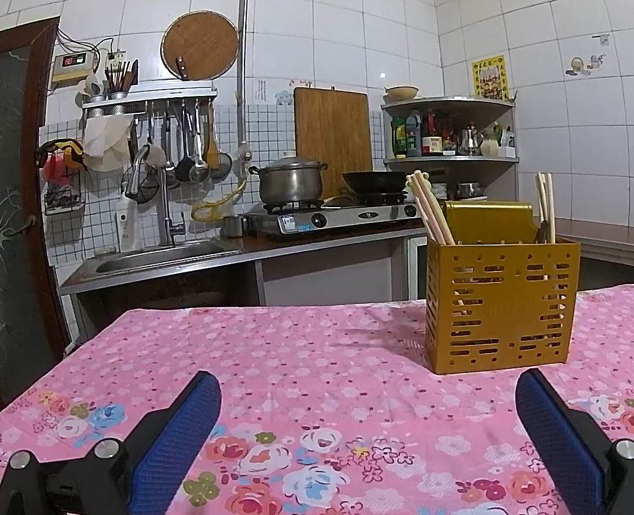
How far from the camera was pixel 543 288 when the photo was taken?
0.299 meters

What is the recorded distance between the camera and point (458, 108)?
1.750 meters

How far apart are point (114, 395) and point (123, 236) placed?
3.957ft

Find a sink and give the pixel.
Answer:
[163,255]

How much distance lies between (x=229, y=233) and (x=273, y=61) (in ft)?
2.827

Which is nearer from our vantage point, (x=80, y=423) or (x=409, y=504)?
(x=409, y=504)

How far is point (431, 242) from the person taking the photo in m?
0.351

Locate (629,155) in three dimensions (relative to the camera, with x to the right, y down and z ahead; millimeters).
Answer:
(1401, -500, 1134)

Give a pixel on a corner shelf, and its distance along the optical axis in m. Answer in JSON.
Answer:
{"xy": [451, 130], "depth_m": 1.843}

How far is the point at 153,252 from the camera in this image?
123.3 centimetres

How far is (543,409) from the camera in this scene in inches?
2.89

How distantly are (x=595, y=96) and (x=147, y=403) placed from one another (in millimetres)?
1980

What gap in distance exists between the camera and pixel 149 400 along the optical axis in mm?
303

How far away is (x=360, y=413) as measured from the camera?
0.910 feet

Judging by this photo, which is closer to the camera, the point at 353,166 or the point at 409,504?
the point at 409,504

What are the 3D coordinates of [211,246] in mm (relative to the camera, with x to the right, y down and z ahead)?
(-389, -43, 1282)

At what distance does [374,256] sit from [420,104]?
3.197 ft

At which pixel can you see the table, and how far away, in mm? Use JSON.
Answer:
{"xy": [308, 357], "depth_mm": 387}

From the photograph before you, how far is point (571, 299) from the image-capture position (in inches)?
11.66

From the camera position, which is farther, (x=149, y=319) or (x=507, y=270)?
(x=149, y=319)

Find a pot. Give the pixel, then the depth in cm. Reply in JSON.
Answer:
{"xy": [291, 183], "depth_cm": 130.4}
